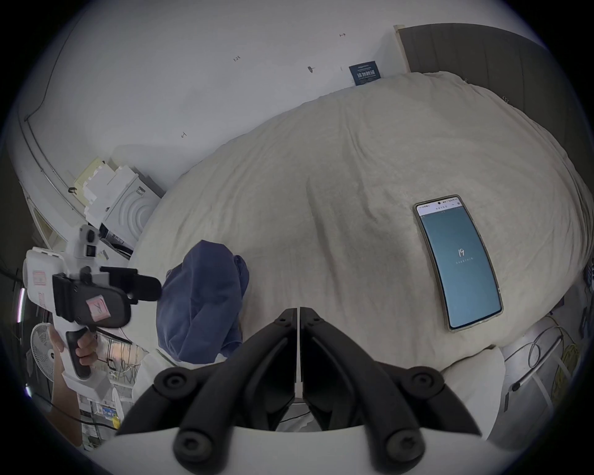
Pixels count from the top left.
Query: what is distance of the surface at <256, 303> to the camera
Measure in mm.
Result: That's 240 mm.
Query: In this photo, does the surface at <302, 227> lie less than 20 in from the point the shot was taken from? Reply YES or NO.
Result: YES
